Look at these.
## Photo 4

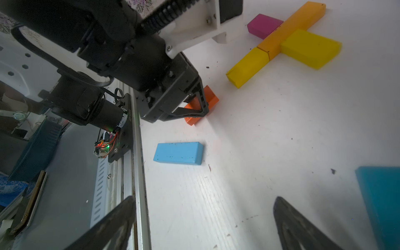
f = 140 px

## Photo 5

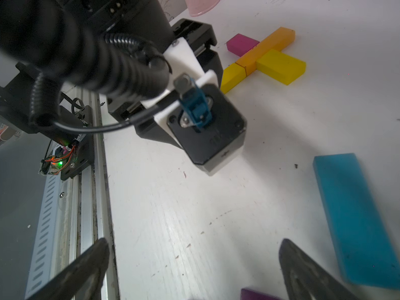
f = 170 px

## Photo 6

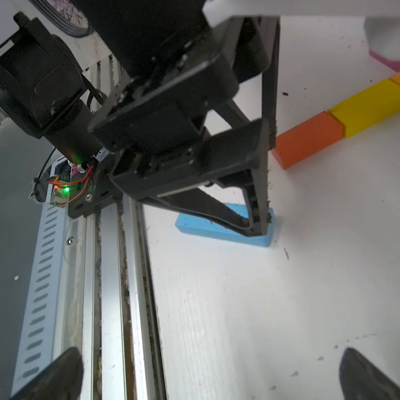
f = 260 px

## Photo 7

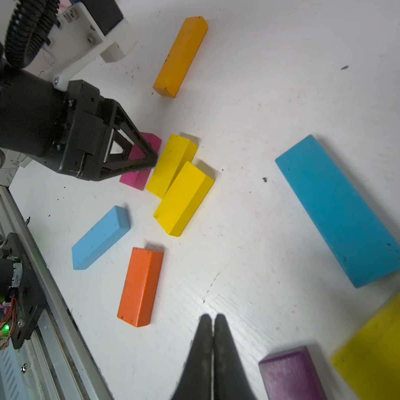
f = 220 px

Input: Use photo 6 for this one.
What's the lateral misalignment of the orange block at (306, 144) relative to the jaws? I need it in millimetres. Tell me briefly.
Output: Roughly 93mm to the right.
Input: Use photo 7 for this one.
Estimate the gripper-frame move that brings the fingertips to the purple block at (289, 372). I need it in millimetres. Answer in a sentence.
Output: Shift 46mm to the right, 50mm down and 10mm forward.
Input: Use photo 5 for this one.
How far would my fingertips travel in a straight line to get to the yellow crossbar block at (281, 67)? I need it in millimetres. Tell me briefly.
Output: roughly 241mm
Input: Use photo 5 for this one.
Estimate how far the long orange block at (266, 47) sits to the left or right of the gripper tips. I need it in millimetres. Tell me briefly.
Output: Estimate: 116mm to the right.
